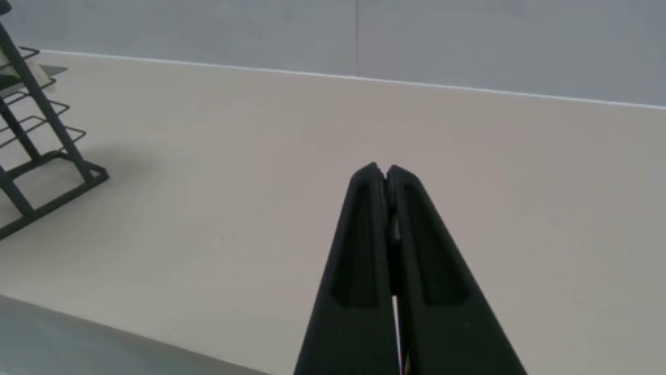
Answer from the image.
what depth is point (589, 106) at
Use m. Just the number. 0.558
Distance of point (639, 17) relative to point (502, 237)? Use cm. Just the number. 43.9
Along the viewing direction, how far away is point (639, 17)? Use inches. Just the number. 22.7
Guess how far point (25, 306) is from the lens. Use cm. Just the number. 39.2
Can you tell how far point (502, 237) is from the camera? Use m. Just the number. 0.394
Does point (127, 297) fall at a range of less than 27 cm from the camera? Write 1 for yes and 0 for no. 0
